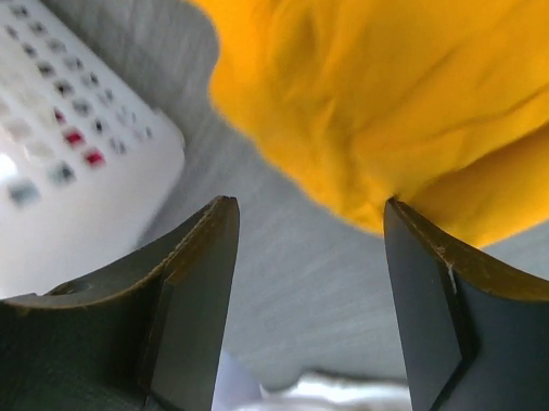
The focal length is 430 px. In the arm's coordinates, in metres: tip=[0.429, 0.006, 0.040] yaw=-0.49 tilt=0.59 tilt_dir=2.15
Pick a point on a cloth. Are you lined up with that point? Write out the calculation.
Cloth: at (447, 51)
Spot straight below the gripper: (323, 191)
Error right in the image ≈ 0.032 m
Error up in the image ≈ 0.055 m
Image right, in the arm's axes = (cos(yaw), sin(yaw)) = (cos(-0.49), sin(-0.49)) = (0.882, -0.471)
Image up, in the arm's axes = (-sin(yaw), cos(yaw)) = (0.471, 0.882)
Move = error right × image right + error up × image up = 0.032 × (0.882, -0.471) + 0.055 × (0.471, 0.882) = (0.054, 0.033) m
Goal = tip + move = (0.429, 0.006) + (0.054, 0.033) = (0.483, 0.039) m
Length of the move = √(0.054² + 0.033²) = 0.063 m
Lined up (within 0.02 m)? 0.063 ≥ 0.02, so no
